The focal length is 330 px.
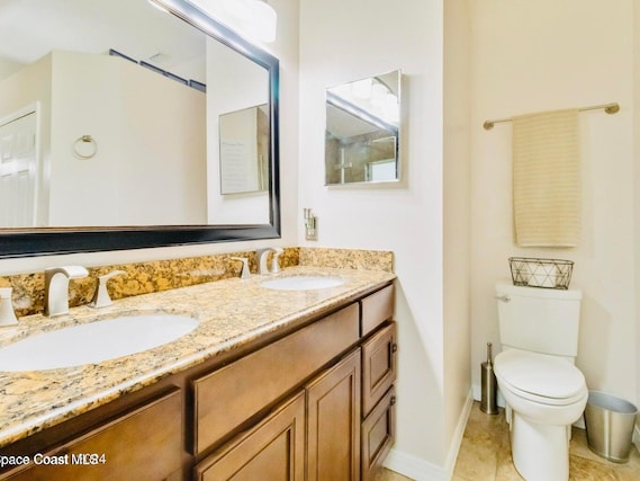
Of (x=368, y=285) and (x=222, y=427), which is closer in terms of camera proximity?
(x=222, y=427)

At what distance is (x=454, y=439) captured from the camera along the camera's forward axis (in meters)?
1.65

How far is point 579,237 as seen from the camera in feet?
6.19

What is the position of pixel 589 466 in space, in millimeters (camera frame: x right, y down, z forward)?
(1255, 1054, 1604)

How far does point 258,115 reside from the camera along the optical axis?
5.21 ft

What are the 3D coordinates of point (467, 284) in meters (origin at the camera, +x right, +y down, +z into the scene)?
(0.89, 0.27, 2.06)

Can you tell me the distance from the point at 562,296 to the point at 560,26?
1.51 m

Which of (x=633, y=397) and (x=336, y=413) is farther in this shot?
(x=633, y=397)

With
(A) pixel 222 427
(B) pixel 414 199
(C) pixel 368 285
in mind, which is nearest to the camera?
(A) pixel 222 427

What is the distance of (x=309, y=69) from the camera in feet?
5.91

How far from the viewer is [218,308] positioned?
2.99 ft

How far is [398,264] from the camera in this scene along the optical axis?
1.54 meters

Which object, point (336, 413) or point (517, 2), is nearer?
point (336, 413)

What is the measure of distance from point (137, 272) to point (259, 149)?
827mm

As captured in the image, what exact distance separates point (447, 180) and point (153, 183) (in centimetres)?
120

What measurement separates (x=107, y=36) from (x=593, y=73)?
2.32m

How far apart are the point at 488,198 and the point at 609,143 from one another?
0.62 metres

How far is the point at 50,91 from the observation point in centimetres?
88

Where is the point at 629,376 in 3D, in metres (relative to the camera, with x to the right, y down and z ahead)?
(1.61, 0.71, 1.80)

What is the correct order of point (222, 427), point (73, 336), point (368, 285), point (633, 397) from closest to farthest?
point (222, 427) → point (73, 336) → point (368, 285) → point (633, 397)

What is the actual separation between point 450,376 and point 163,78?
5.69 feet

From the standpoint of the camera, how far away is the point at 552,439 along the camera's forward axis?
4.79 feet

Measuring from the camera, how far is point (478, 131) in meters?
2.14
